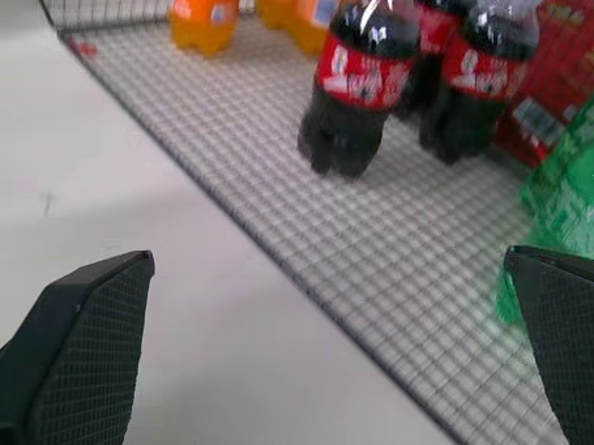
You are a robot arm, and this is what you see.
please estimate depth for the point at 390,276 -> Its depth is about 0.330 m.
What is the distance between the camera and the point at 221,171? -> Somewhere near 0.362 m.
is the point at 35,193 further away than 0.2 m from cam
(Y/N) -> Y
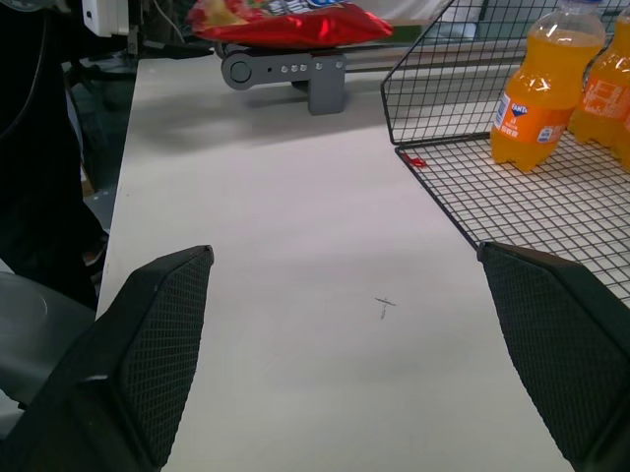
please estimate depth for the point at 552,366 -> Its depth is about 0.074 m.
What is the distance between the camera and the point at 554,82? -> Somewhere near 0.328 m.
is the point at 301,152 further away than 0.5 m from cam
(Y/N) -> N
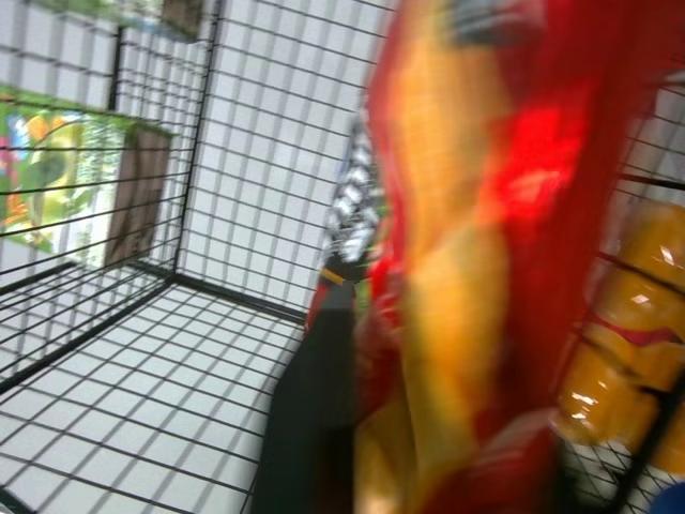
please estimate depth for the point at 456,38 -> Its depth is about 0.071 m.
What is the distance between the camera and the point at 524,390? -> Somewhere near 0.070 m.
is the point at 564,250 further away than 0.03 m from cam
(Y/N) -> Y
